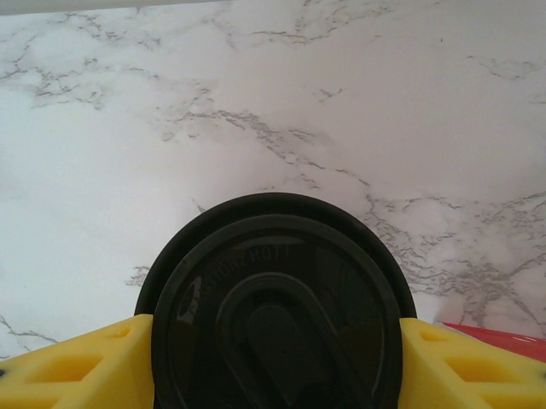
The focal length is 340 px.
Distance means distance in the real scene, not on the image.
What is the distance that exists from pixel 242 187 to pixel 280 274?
0.101 metres

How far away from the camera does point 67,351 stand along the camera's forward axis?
71 millimetres

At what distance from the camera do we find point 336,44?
196 mm

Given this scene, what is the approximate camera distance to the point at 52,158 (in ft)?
0.654

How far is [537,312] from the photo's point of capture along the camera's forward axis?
167 millimetres

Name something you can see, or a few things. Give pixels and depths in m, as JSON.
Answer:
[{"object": "top black lid", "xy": [277, 324], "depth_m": 0.090}]

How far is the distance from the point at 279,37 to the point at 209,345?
178 mm

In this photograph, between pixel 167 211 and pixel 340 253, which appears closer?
pixel 340 253

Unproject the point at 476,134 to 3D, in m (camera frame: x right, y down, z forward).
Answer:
(0.111, -0.040, 0.182)

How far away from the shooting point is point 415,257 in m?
0.176

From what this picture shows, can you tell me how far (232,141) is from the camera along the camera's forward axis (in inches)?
7.57

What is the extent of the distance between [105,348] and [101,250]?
0.131 meters

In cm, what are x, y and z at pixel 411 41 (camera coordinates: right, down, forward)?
(8.0, -9.6, 19.2)

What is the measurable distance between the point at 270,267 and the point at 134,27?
0.192m

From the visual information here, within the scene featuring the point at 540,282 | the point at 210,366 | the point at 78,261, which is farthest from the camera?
the point at 78,261

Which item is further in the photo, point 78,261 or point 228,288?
point 78,261

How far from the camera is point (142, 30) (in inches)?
8.14

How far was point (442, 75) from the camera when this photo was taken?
0.617 ft
